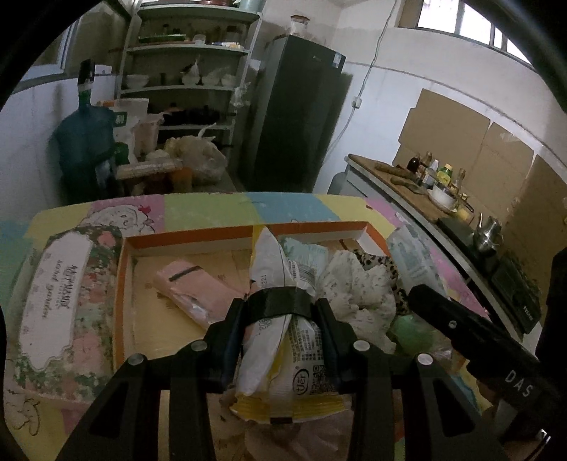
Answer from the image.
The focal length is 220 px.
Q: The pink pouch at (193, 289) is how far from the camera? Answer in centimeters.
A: It's roughly 15.8 cm from the lens.
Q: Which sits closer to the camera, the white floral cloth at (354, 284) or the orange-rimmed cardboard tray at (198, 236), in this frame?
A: The white floral cloth is closer to the camera.
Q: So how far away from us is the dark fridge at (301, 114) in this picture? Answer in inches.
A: Close to 60.4 in.
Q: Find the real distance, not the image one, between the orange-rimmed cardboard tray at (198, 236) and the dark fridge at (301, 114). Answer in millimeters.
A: Roughly 1740 mm in a straight line.
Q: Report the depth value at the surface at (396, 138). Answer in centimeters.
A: 127.6 cm, roughly.
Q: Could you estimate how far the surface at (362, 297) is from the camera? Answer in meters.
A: Looks like 0.156 m.
